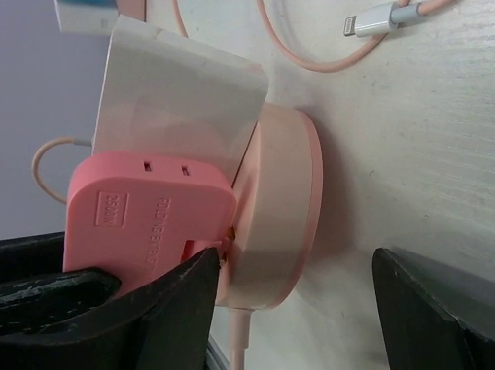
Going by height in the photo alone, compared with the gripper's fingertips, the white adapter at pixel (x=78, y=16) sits higher.
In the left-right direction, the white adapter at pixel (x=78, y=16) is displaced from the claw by 22.3cm left.
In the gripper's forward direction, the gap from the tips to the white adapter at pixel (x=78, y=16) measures 31.5cm.
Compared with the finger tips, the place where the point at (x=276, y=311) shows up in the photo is lower.
